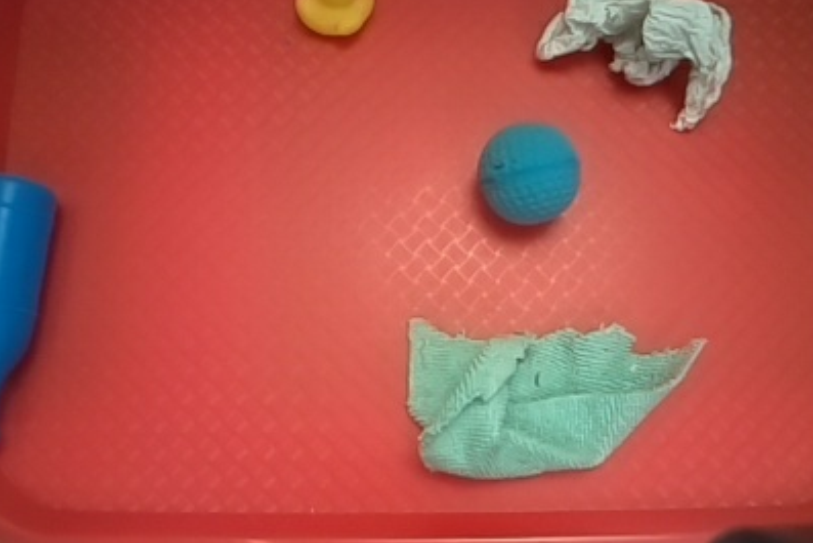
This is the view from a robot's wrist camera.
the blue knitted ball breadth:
0.041 metres
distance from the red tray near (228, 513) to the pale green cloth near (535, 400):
0.138 metres
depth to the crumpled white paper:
0.289 metres
